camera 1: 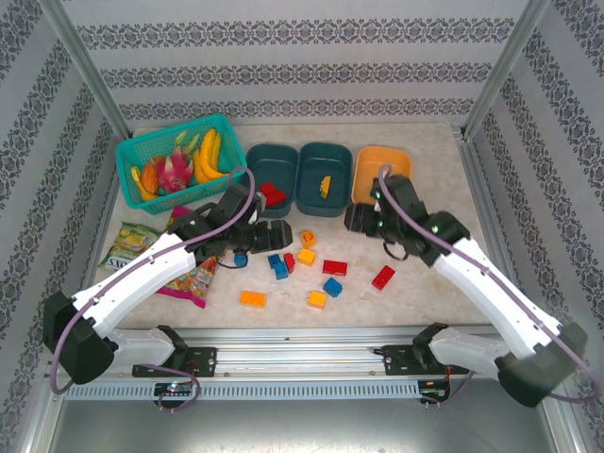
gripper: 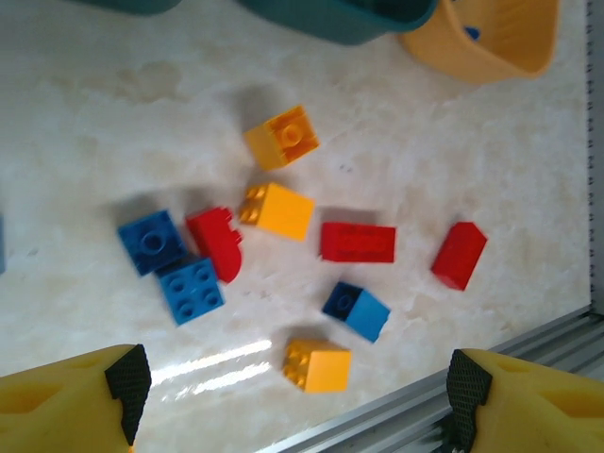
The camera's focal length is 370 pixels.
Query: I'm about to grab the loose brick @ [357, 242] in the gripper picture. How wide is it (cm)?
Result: It's about 3.1 centimetres across.
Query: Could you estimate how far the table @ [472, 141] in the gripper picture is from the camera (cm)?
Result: It's about 40.1 centimetres away.
